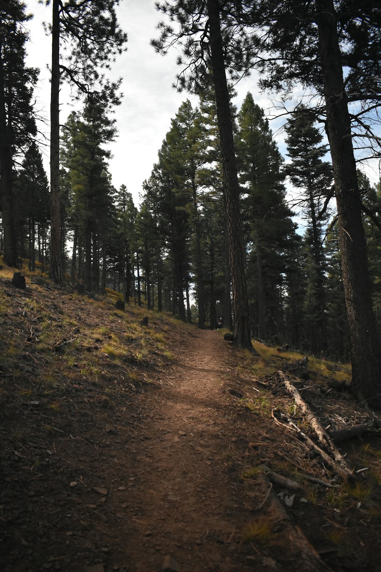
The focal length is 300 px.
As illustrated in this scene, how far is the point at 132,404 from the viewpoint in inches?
183

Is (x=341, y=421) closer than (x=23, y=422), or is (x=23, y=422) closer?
(x=23, y=422)

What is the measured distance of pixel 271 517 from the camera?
2.62 m

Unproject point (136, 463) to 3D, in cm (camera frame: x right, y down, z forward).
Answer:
(-58, 191, 327)

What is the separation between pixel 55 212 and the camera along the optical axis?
11.6 metres

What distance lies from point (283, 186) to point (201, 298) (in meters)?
9.49

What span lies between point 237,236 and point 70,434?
25.6ft

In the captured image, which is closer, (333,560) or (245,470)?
(333,560)

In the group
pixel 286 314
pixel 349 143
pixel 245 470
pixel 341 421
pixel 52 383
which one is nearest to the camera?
pixel 245 470

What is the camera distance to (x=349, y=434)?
460cm

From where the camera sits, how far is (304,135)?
16.6 meters

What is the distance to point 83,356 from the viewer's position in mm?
5582

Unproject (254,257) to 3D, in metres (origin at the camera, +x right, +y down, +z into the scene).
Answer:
(4.84, -2.15, 23.05)

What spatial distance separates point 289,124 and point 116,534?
737cm

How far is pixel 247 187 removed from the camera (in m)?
19.6

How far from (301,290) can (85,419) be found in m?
28.4

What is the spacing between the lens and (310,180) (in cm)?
1848

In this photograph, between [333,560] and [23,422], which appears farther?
[23,422]

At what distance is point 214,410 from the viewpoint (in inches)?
186

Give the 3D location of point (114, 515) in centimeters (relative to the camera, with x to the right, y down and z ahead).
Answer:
(-63, 189, 251)

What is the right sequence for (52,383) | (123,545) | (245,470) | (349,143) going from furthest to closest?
(349,143) → (52,383) → (245,470) → (123,545)

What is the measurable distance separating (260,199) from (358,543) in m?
18.8

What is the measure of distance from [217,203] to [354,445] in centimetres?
1753
